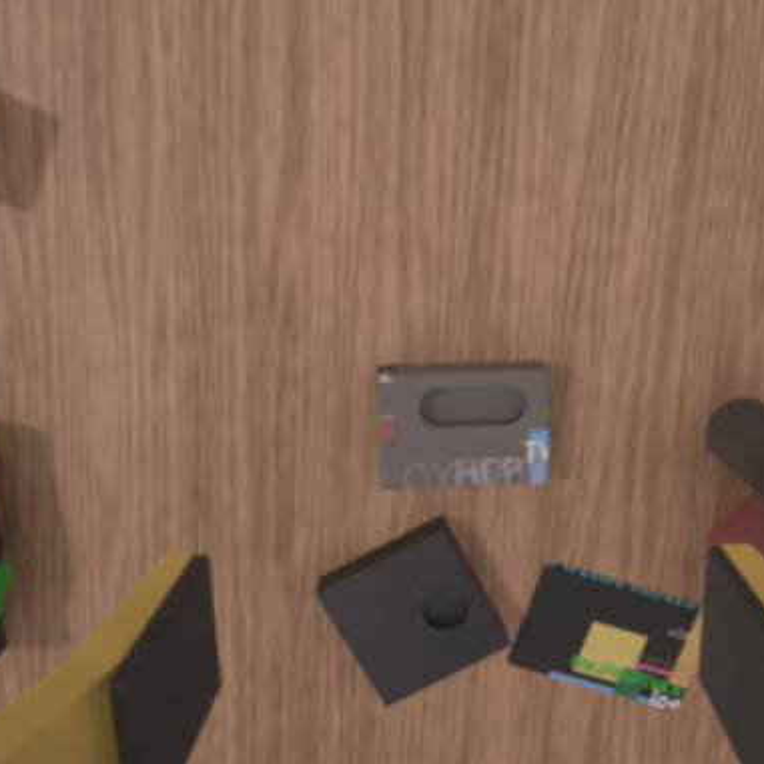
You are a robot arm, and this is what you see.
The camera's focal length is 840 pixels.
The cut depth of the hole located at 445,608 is 0.6 centimetres.
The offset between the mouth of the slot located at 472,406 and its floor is 0.8 centimetres.
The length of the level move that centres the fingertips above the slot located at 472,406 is 3.6 centimetres.
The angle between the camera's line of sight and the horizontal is 77°.
